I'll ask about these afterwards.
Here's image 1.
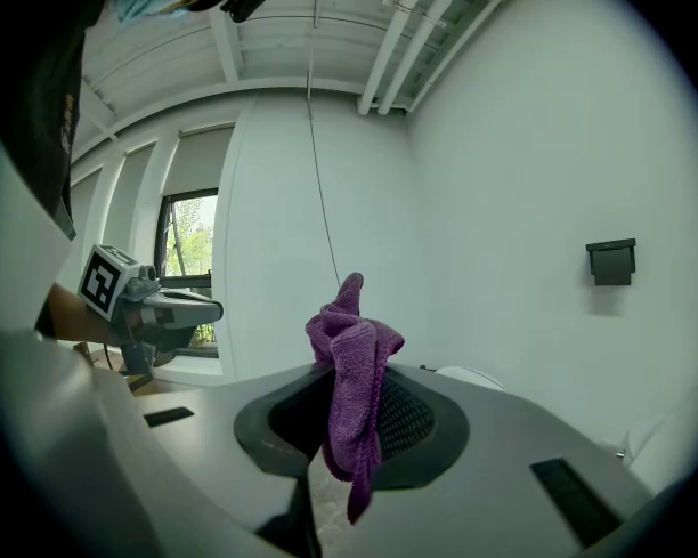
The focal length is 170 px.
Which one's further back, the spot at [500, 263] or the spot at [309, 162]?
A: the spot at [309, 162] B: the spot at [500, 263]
A
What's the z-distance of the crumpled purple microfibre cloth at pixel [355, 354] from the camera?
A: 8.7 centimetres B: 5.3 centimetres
A
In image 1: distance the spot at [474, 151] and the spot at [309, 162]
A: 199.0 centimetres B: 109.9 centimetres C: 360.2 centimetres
B
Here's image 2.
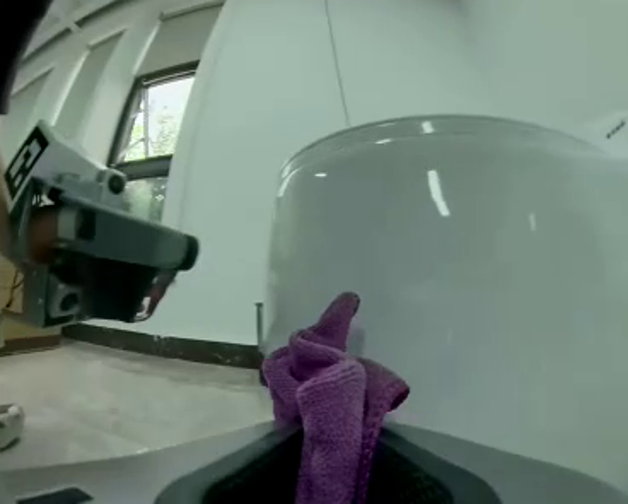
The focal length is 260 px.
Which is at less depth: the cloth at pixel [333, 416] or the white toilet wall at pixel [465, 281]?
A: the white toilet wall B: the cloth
B
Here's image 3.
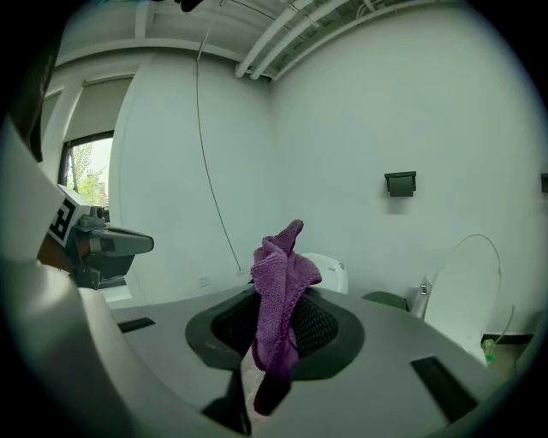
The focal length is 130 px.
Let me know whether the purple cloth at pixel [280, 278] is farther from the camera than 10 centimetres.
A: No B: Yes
A
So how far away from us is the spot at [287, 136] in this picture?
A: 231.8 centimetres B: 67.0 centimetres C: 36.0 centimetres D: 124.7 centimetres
D
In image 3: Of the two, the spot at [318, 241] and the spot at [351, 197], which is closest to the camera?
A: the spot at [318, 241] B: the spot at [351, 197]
B
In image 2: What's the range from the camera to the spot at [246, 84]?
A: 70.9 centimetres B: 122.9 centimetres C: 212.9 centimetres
B
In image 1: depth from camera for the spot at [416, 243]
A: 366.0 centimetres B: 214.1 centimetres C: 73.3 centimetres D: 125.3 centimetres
D
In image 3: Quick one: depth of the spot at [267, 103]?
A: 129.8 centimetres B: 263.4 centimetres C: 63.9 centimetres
A
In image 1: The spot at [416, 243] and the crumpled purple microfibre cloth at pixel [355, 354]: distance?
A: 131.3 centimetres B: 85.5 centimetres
A
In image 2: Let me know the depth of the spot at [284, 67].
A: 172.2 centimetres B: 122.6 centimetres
B
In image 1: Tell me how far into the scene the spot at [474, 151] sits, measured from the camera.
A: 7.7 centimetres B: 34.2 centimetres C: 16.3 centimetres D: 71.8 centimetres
D
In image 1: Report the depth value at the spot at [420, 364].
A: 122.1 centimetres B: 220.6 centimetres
A
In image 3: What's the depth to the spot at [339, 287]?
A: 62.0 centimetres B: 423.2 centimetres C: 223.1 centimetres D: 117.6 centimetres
A
